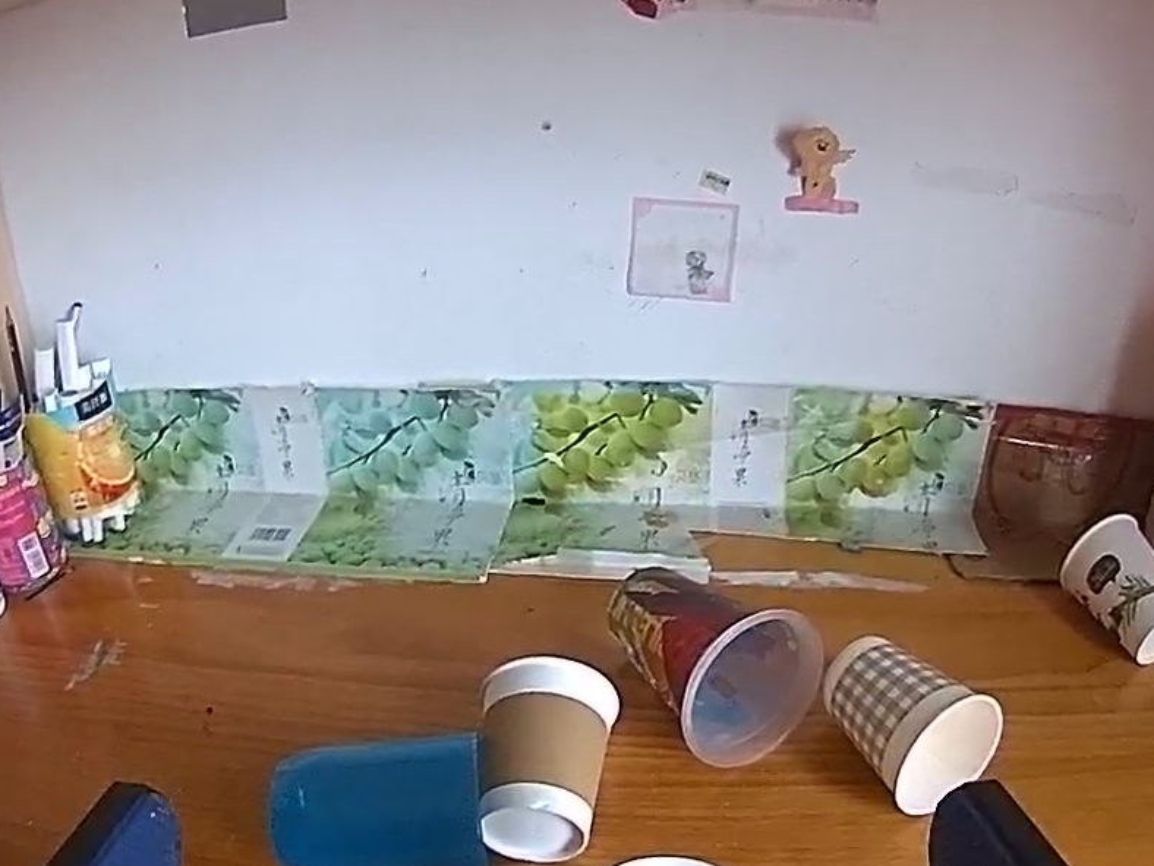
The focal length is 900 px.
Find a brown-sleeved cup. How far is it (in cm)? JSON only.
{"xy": [541, 758], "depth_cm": 41.1}
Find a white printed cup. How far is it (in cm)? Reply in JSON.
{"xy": [1126, 586], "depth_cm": 50.1}
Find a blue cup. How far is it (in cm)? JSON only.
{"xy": [377, 809], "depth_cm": 39.0}
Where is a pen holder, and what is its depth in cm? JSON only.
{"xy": [10, 520], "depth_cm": 60.5}
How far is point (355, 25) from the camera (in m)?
0.532
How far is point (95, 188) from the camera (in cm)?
61.3
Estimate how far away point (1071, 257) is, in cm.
54.2
